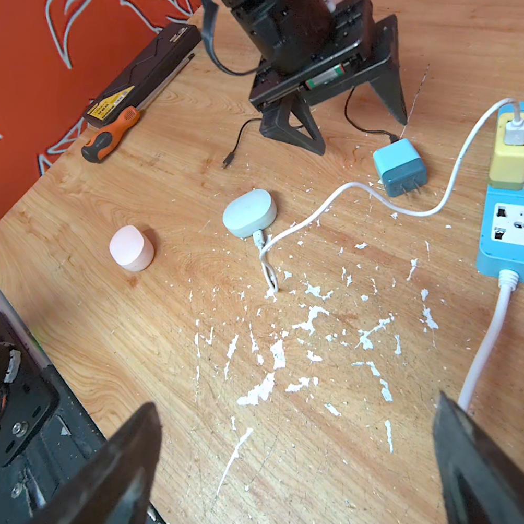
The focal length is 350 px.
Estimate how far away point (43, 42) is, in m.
0.607
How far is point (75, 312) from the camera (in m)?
0.423
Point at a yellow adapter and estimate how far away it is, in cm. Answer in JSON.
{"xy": [513, 157], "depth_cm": 26.3}
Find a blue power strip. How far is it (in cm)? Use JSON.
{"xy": [520, 214], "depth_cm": 28.3}
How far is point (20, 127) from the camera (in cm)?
61.6
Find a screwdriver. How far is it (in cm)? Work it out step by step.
Location: (103, 142)
Edges: (86, 159), (136, 109)
Apparent span = sqrt((136 - 86)**2 + (159 - 109)**2) = 71 px
Real span ~ 11.2 cm
Depth = focal length * real span / apparent span = 350 * 11.2 / 71 = 55.2 cm
